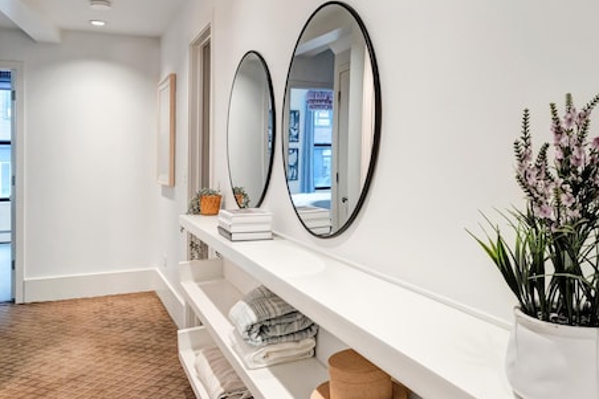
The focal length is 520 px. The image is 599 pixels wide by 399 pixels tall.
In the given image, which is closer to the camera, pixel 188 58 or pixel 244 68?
pixel 244 68

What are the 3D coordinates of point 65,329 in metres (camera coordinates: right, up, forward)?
(-1.86, -1.04, 4.33)

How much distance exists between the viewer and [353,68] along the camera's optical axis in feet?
4.83

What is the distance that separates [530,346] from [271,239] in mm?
1422

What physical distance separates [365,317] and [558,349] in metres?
0.42

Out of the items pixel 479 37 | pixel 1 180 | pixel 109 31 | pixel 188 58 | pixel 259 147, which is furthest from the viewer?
pixel 1 180

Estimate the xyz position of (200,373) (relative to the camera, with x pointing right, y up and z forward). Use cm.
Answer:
(-43, -76, 234)

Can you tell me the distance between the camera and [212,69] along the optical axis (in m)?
3.25

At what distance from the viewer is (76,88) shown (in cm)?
526

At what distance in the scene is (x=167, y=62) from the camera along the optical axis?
498 cm

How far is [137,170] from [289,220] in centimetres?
387

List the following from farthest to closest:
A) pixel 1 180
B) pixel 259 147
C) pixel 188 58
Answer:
1. pixel 1 180
2. pixel 188 58
3. pixel 259 147

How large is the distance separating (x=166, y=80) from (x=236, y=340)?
349 centimetres

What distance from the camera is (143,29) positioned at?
5.09 meters

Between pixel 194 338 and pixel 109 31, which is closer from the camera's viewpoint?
pixel 194 338

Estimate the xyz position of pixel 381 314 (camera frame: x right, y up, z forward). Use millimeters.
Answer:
(159, -224, 1006)

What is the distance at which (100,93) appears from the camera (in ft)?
17.5

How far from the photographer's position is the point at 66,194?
17.4 ft

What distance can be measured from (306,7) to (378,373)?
126 centimetres

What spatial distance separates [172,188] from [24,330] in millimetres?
1590

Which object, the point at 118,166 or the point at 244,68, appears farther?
the point at 118,166

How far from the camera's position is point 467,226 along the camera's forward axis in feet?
3.38

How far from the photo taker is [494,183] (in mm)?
961
